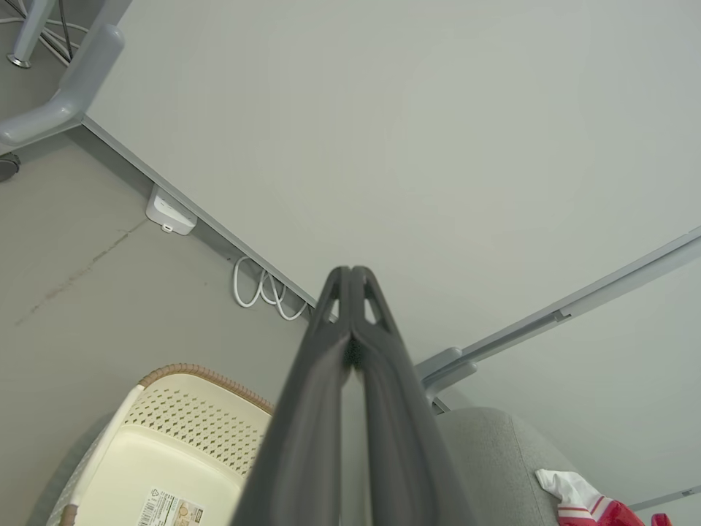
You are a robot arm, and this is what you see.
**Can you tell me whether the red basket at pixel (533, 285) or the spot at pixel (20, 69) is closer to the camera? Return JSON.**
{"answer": null}

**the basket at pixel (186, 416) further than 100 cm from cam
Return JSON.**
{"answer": false}

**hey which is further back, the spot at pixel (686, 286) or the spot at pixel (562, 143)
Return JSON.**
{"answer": "spot at pixel (686, 286)"}

